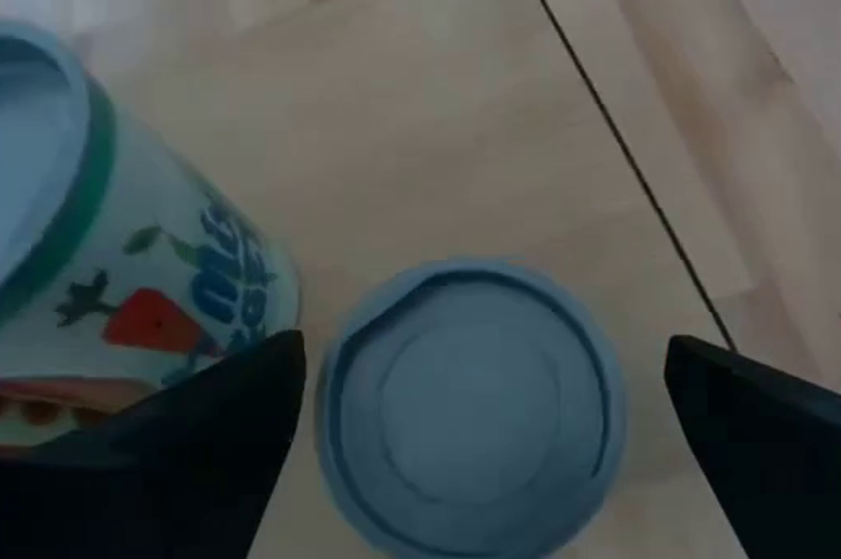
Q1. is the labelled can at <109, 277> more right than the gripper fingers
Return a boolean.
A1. false

